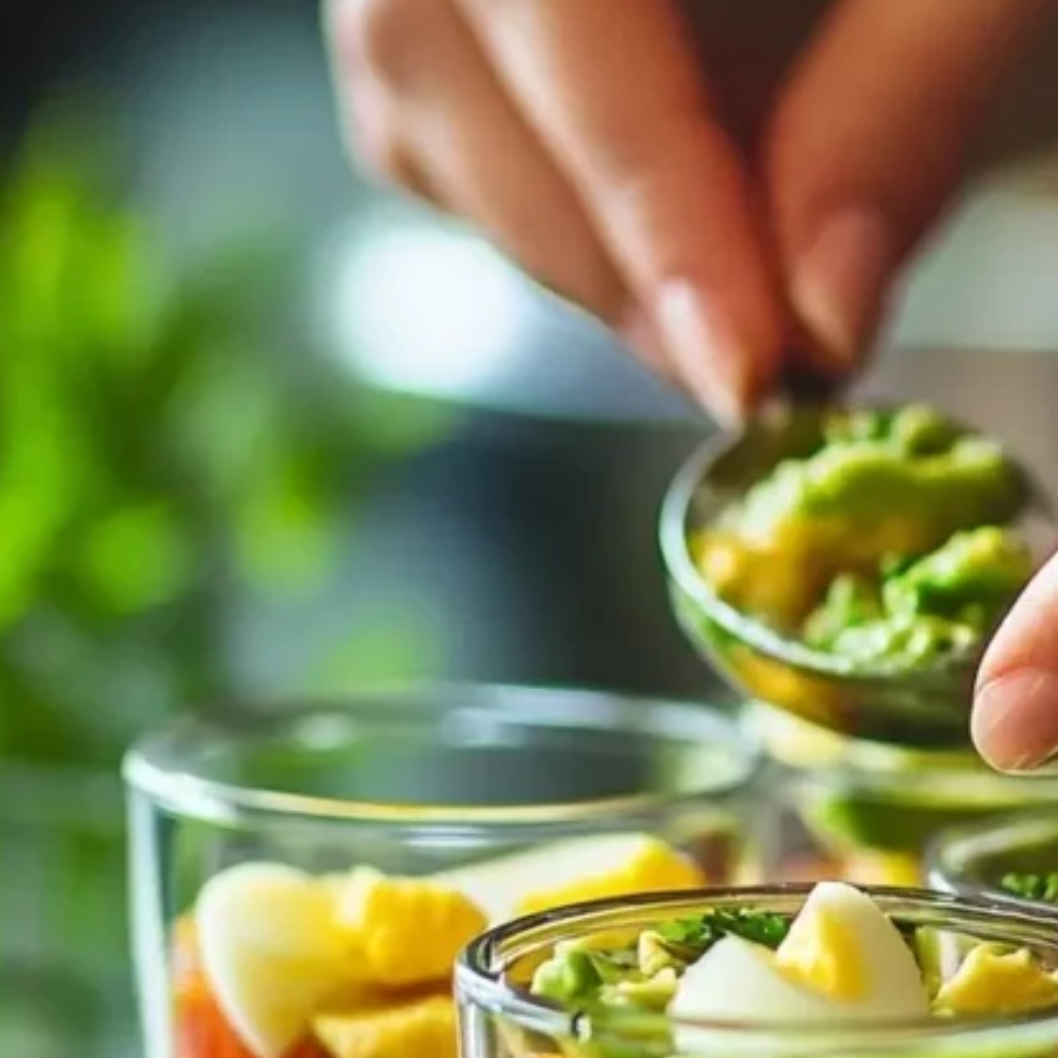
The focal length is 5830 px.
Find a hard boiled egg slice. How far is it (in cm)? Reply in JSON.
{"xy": [574, 873], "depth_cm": 62.2}
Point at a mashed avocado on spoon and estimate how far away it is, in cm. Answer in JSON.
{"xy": [878, 541], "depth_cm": 62.9}
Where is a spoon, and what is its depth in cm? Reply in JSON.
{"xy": [773, 646], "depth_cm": 61.6}
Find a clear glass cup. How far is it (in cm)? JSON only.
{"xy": [365, 1010], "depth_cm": 61.0}
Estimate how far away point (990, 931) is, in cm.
55.7
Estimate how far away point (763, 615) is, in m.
0.627
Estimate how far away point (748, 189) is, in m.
0.695
